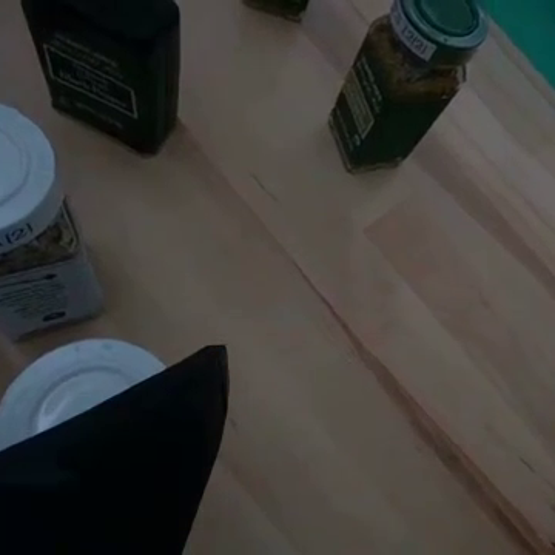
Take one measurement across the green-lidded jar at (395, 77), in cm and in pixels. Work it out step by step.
Actual size ≈ 5.3 cm
Edges: (356, 58), (447, 104)
Apparent size = √((447 - 356)² + (104 - 58)²) = 102 px
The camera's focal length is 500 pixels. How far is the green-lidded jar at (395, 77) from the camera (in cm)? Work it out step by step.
Distance = focal length × actual size / apparent size = 500 × 5.3 / 102 = 26.0 cm
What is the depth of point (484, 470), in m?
0.273
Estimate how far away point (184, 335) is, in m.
0.245
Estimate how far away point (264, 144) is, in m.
0.296
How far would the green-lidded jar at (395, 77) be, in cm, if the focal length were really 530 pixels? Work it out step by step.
Distance = focal length × actual size / apparent size = 530 × 5.3 / 102 = 27.5 cm
